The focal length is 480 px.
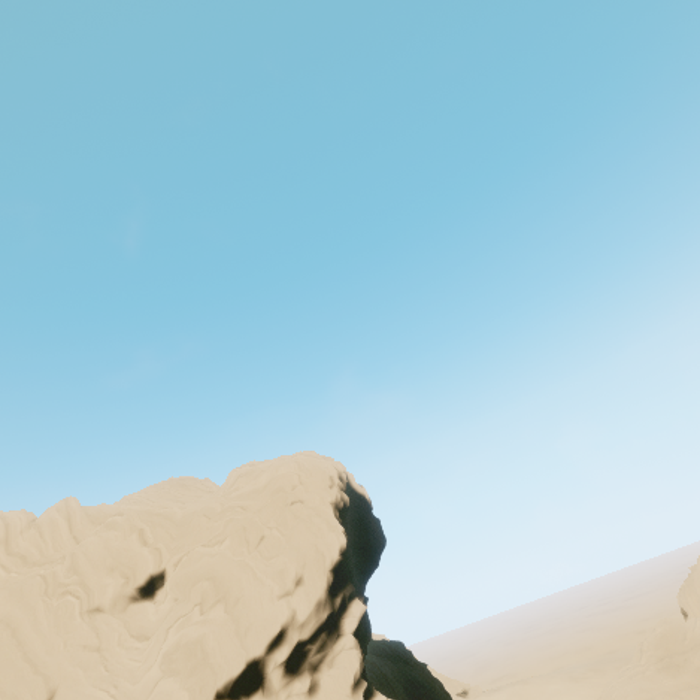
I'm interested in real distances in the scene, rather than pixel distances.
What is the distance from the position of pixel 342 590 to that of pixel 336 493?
7.32m

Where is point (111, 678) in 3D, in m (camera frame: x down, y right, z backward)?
(19.00, -13.62, -26.20)

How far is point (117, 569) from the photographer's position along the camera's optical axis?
3091 cm

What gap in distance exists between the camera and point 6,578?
3225 centimetres

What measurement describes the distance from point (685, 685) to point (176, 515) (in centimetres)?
6694

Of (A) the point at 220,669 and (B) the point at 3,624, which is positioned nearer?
(A) the point at 220,669

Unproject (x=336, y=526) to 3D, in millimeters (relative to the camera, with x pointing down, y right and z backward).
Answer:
(12100, -919, -31161)

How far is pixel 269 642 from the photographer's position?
84.6 feet

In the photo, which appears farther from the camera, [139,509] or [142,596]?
[139,509]

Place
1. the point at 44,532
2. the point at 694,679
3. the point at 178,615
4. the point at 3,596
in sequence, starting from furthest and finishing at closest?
the point at 694,679 > the point at 44,532 > the point at 3,596 > the point at 178,615

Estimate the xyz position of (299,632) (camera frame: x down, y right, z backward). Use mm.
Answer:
(16630, -2959, -26706)

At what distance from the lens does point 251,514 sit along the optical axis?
32.4m

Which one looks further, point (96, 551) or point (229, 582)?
point (96, 551)

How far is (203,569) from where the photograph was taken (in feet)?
94.0

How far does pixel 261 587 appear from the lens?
27.5 m

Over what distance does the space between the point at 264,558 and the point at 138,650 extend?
8.95 m

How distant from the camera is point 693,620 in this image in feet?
208

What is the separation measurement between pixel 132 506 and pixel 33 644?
1158 centimetres

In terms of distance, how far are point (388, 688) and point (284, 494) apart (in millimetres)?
27870

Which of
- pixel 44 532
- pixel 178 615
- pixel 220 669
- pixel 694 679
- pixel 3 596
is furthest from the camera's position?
pixel 694 679

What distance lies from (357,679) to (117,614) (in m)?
15.8

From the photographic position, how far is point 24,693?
24.6m

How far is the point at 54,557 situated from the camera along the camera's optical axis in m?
33.6
